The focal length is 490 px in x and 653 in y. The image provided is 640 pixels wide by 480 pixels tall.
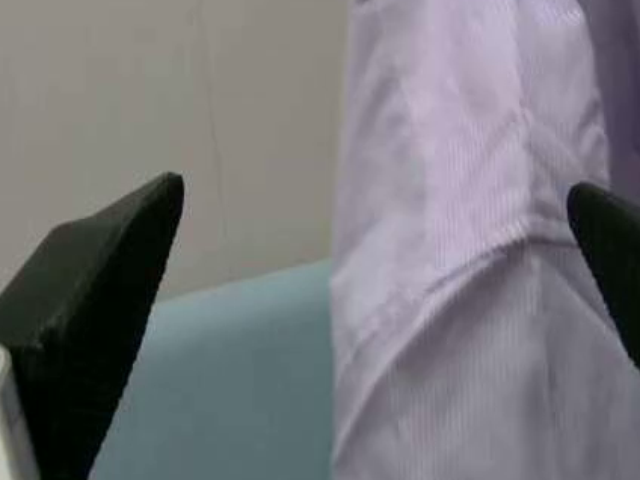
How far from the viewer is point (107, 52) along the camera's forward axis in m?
0.68

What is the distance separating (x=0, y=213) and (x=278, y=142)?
1.261 feet

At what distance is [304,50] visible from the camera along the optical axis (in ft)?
2.46

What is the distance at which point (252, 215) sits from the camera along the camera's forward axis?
0.75 m

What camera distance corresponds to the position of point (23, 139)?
0.66 metres

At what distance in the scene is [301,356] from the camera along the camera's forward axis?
1.803 ft

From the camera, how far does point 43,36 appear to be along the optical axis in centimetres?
66.0

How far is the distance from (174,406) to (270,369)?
11.3cm

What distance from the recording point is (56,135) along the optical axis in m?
0.67

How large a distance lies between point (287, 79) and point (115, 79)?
24.8 centimetres

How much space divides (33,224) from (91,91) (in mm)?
156

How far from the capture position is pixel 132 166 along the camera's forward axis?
69.8 centimetres

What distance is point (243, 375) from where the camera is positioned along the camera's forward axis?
54.2cm

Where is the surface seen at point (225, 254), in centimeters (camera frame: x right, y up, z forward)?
(-14.1, -1.5, 74.1)

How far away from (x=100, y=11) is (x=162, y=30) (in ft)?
0.28

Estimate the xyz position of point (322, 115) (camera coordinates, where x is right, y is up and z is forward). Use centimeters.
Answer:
(0.4, 14.8, 76.5)

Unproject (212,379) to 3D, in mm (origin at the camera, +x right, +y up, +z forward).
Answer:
(-117, -113, 541)

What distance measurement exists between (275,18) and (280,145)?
0.481 ft
